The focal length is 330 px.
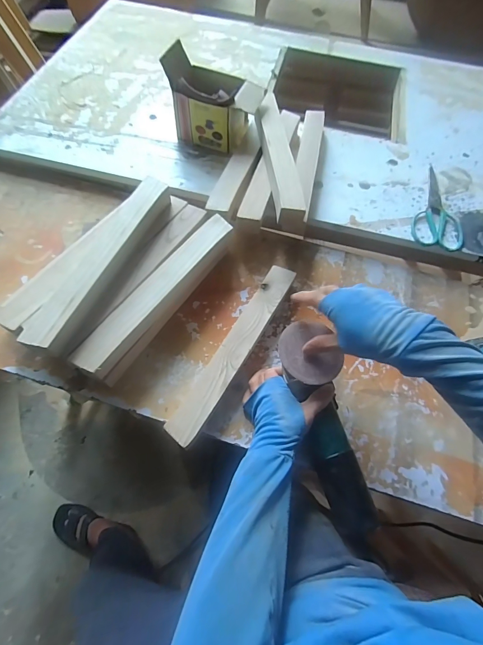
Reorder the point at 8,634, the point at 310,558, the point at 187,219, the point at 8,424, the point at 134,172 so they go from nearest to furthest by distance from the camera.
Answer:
the point at 310,558, the point at 187,219, the point at 134,172, the point at 8,634, the point at 8,424

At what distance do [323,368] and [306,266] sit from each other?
27.7 cm

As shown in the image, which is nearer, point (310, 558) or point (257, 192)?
point (310, 558)

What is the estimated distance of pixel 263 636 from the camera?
0.273 meters

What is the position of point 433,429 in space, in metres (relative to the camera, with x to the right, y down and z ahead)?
(0.314, 0.175, 0.538)

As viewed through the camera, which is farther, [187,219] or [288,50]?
[288,50]

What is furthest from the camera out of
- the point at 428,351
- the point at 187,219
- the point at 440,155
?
the point at 440,155

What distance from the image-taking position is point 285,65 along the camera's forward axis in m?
1.026

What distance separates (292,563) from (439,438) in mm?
306

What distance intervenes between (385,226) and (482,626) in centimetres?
61.6

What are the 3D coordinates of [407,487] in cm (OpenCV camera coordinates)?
(25.3, 25.1, 50.0)

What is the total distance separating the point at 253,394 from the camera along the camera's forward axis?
518mm

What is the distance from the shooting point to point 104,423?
1213 millimetres

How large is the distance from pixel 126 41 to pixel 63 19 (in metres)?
1.342

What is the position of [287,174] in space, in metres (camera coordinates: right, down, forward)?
(0.086, -0.278, 0.618)

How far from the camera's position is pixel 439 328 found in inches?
14.29

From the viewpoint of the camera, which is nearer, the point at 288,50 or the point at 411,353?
the point at 411,353

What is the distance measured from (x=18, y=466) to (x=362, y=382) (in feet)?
4.001

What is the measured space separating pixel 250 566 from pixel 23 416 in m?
1.227

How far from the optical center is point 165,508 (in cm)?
109.8

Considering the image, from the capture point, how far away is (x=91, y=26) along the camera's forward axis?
101.5 centimetres

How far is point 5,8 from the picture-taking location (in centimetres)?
102.3

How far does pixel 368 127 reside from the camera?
3.627ft
